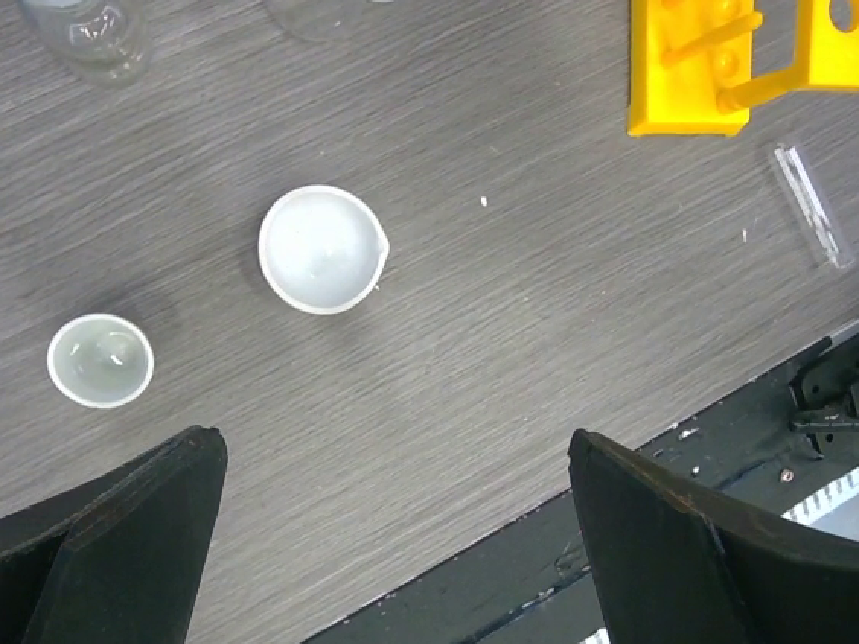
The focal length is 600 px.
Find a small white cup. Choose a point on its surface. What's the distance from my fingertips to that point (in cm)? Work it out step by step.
Where the fingertips would meet: pixel (396, 442), depth ≈ 14.9 cm
Small white cup: pixel (101, 357), depth ≈ 29.6 cm
Forward = object depth - fingertip depth = 29.6 - 14.9 = 14.7 cm
Right of the fingertips ≈ -15.0 cm
Down from the fingertips ≈ -2.4 cm
Total distance = sqrt(forward^2 + right^2 + down^2) = sqrt(14.7^2 + (-15.0)^2 + (-2.4)^2) = 21.1 cm
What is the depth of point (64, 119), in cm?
29.0
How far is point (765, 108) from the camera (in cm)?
38.4
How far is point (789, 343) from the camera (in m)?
0.42
